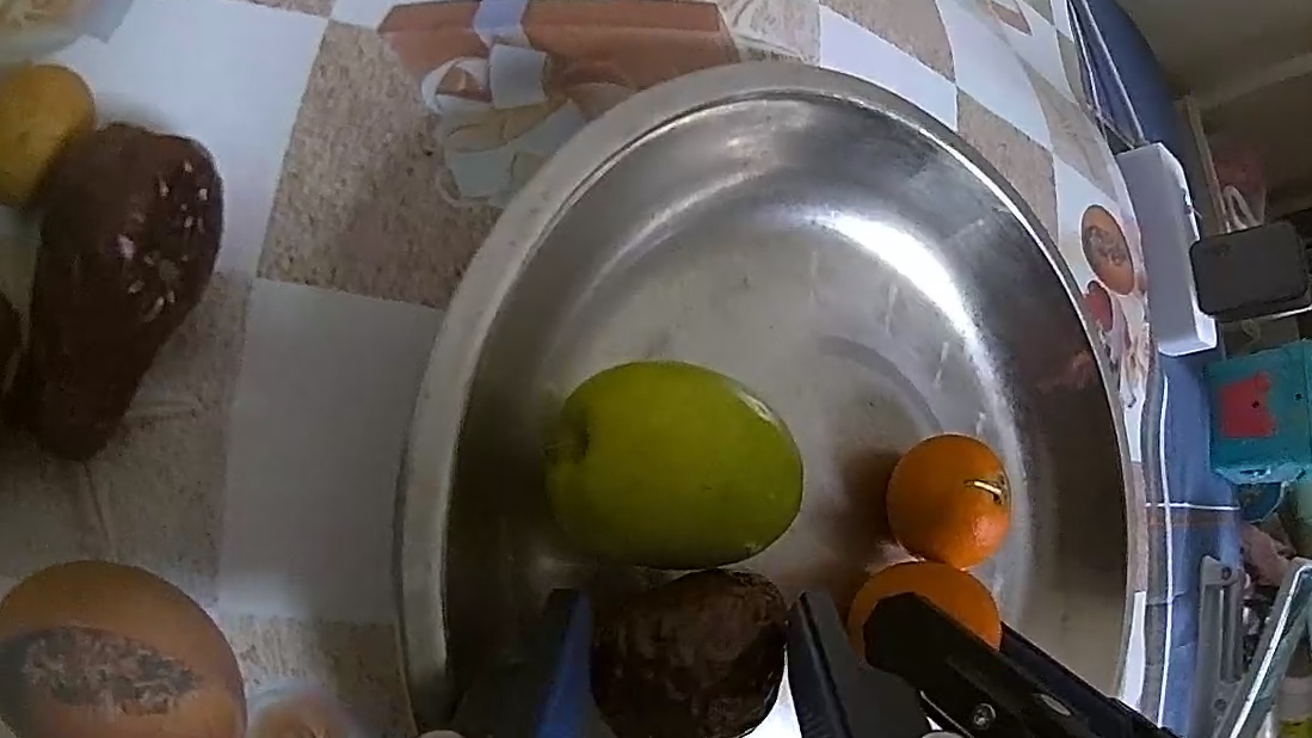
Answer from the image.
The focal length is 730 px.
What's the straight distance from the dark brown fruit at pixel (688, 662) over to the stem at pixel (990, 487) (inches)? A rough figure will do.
Roughly 4 inches.
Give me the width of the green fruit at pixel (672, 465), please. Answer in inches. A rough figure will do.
It measures about 2 inches.
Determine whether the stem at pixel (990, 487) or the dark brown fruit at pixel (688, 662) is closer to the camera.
Looks like the dark brown fruit.
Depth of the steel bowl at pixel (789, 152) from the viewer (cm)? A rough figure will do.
Its depth is about 17 centimeters.
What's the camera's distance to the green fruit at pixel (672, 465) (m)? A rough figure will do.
About 0.13 meters.
